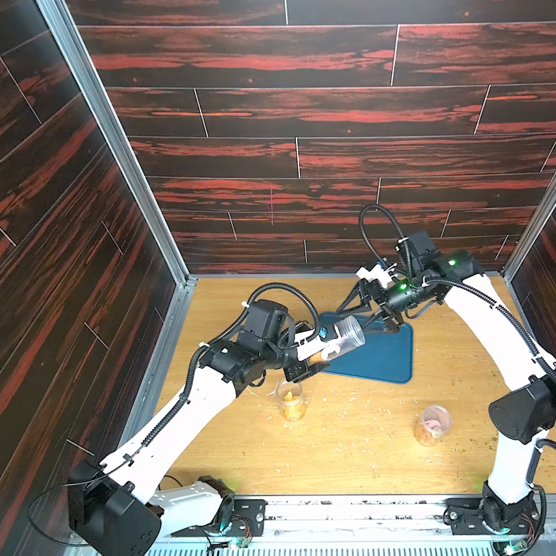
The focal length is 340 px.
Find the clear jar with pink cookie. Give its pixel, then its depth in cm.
(435, 425), 83.7 cm
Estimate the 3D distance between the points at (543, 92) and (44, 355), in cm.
122.7
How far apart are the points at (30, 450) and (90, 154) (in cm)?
65.2
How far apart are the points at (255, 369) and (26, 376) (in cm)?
44.1
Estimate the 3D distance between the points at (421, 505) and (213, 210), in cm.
97.0
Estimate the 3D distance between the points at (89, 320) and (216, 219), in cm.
45.9
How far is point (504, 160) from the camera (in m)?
0.920
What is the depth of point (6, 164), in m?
0.583
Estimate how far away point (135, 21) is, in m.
0.694
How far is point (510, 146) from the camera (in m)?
0.890
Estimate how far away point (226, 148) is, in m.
0.890
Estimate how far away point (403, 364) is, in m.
0.989
